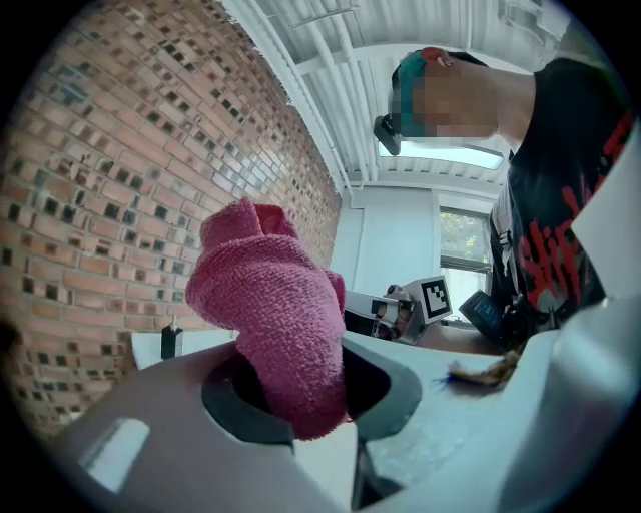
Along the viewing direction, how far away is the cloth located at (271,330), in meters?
0.06
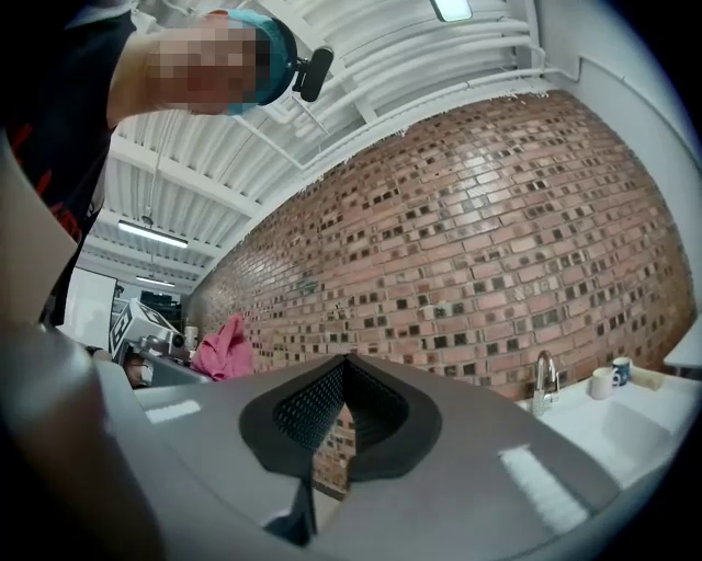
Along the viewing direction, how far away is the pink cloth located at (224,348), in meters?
0.15
